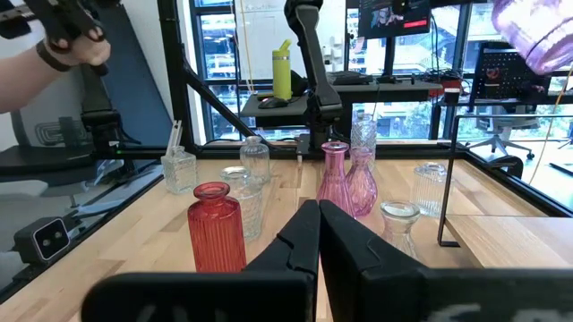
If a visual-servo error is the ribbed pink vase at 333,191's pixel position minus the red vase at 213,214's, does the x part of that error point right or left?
right
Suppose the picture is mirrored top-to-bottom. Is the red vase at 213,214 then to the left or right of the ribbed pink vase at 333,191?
left
